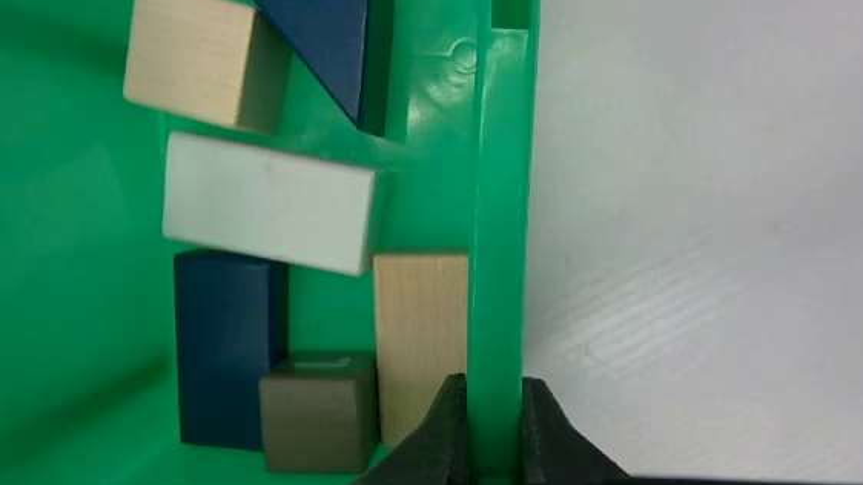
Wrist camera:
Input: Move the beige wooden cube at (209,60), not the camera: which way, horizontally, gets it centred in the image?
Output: right
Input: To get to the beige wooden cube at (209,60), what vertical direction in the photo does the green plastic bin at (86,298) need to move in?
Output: up
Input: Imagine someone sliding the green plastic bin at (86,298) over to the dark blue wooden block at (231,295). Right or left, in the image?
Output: right
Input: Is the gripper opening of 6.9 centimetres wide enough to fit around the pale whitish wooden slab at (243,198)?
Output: yep
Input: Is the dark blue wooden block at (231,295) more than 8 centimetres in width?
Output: nope
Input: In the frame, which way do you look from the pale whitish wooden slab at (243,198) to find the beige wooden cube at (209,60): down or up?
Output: up
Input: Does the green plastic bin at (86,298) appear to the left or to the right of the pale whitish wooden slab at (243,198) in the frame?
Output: left
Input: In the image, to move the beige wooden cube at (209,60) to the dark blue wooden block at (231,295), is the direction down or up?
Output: down
